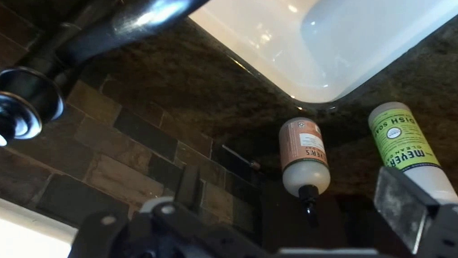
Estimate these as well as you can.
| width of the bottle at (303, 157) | 0.064 metres |
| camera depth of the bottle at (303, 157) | 0.464 metres |
